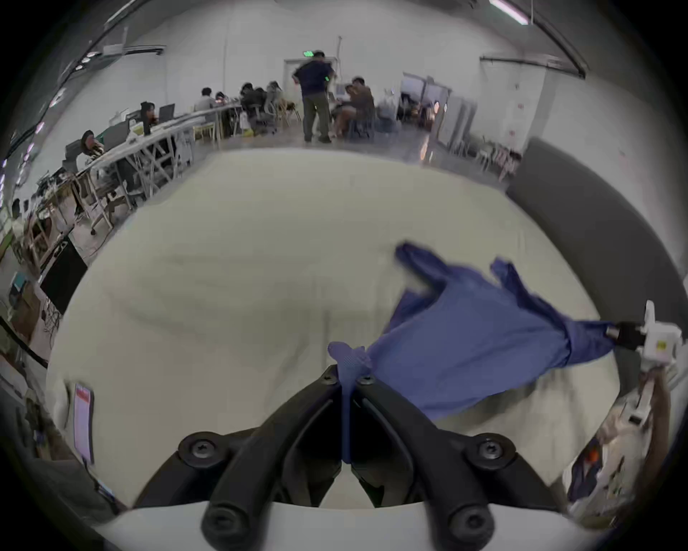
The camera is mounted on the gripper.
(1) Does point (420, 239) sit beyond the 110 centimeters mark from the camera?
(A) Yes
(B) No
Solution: B
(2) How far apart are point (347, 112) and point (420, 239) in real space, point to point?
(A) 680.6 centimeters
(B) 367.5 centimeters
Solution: B
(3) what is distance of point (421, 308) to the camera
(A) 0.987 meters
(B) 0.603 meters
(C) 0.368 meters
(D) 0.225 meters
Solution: C
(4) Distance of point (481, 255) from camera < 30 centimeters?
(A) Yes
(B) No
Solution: B
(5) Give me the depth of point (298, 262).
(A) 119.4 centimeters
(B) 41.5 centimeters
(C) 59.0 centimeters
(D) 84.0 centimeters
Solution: B
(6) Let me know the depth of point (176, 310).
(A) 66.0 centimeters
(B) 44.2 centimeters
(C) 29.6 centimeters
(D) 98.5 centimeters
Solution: C
